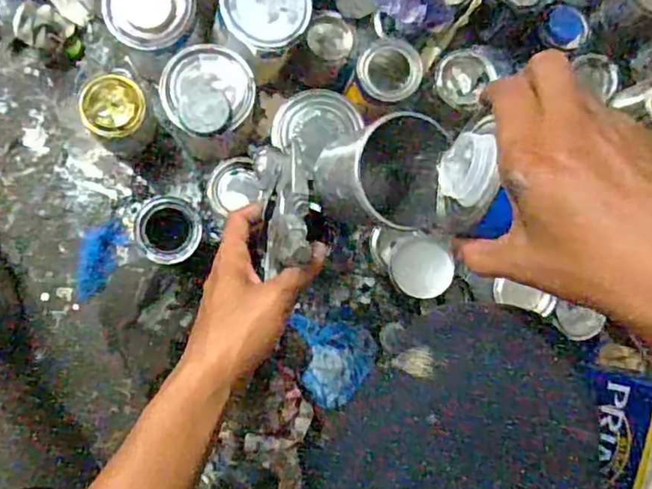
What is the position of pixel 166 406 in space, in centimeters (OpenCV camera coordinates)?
(-10.3, 10.3, 37.0)

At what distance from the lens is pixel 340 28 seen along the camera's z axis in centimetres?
74.4

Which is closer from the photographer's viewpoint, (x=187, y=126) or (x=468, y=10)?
(x=187, y=126)

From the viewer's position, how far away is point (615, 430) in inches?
24.01

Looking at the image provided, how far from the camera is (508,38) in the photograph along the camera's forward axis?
76.4 cm

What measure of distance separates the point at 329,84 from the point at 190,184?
0.22 meters

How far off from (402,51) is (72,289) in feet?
1.66

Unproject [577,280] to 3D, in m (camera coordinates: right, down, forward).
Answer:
(0.126, 0.018, 0.309)

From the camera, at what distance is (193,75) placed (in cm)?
63.7

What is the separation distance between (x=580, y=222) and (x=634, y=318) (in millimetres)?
51

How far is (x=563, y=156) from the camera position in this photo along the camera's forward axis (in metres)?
0.31

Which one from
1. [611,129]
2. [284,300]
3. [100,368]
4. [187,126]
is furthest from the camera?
[100,368]

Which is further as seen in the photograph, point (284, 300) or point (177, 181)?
point (177, 181)

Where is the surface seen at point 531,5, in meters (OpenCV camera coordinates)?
(0.255, -0.301, 0.748)

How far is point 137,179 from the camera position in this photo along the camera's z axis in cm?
75.4

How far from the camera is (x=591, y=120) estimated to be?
317mm

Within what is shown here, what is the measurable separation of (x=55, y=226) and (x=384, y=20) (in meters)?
0.50

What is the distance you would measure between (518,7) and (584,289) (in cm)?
55.4

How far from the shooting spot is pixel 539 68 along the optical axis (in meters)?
0.34

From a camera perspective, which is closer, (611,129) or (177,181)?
(611,129)

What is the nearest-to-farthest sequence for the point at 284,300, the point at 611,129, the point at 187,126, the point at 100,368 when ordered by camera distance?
1. the point at 611,129
2. the point at 284,300
3. the point at 187,126
4. the point at 100,368

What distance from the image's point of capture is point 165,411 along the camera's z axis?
0.37 metres

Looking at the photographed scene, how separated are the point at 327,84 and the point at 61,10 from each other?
371 millimetres
